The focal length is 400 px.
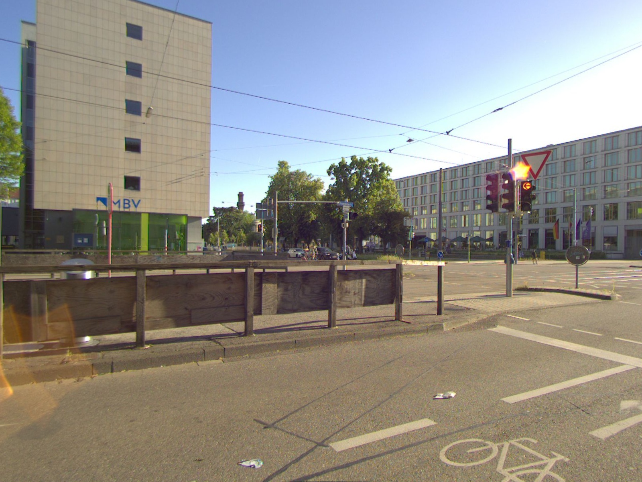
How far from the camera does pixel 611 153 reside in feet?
240

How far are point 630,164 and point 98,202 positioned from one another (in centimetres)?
8423

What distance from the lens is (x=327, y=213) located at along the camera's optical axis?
7094 centimetres

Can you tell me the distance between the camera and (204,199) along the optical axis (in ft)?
129

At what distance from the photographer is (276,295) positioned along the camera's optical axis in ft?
19.9

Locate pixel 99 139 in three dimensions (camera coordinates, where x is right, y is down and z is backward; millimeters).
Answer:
(-19281, -8471, -34971)

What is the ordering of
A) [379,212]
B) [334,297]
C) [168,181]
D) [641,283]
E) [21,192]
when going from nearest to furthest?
1. [334,297]
2. [641,283]
3. [168,181]
4. [21,192]
5. [379,212]

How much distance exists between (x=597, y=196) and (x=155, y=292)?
3533 inches

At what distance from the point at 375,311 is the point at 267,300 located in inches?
111

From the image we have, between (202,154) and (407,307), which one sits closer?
(407,307)

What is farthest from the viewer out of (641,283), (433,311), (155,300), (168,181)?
(168,181)

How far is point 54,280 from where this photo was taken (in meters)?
4.68

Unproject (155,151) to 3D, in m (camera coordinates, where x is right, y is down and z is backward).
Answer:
(-15.36, -7.99, -37.16)

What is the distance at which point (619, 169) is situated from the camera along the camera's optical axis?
71907mm

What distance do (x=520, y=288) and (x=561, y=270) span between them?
13.3 metres

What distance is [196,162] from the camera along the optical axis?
3896cm

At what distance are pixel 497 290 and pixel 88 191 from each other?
113 feet

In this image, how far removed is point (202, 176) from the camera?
3917 centimetres

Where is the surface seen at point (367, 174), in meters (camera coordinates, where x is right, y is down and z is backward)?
(8.00, -10.80, -67.08)

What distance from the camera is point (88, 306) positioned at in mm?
4850

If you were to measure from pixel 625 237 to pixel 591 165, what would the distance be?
1485cm

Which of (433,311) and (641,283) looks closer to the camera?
(433,311)
